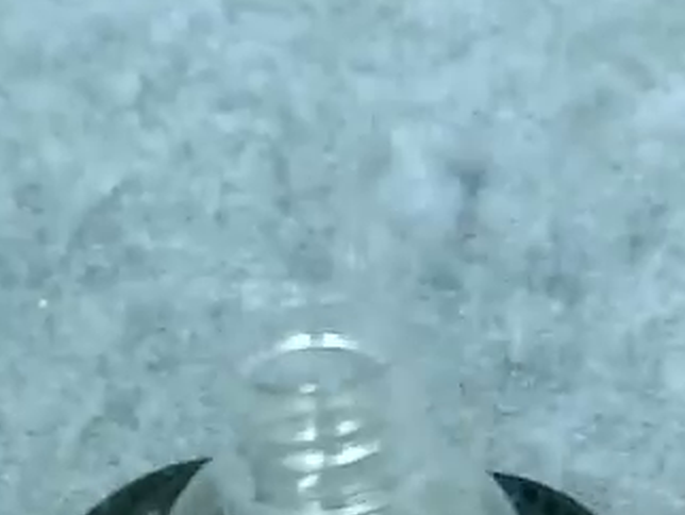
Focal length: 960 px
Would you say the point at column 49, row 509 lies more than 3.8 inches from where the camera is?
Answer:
yes
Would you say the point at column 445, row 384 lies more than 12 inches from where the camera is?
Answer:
no
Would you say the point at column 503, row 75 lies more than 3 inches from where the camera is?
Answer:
yes
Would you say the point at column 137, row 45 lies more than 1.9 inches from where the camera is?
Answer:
yes
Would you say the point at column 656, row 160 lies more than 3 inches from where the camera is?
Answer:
yes
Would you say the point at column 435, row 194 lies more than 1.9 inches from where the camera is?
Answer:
yes
